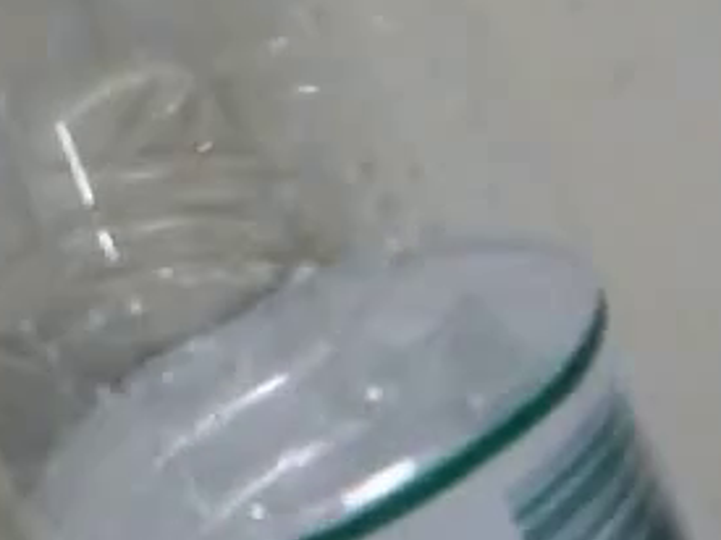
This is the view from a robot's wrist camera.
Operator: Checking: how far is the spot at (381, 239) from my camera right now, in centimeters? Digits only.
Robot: 16.8
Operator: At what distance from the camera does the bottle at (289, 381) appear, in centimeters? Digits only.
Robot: 11.6
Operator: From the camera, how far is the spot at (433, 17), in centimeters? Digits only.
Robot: 16.8
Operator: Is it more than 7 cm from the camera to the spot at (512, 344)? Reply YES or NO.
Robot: YES
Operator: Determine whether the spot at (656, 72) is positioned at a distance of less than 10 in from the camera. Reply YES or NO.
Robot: YES
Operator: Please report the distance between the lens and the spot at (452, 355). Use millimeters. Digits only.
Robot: 115
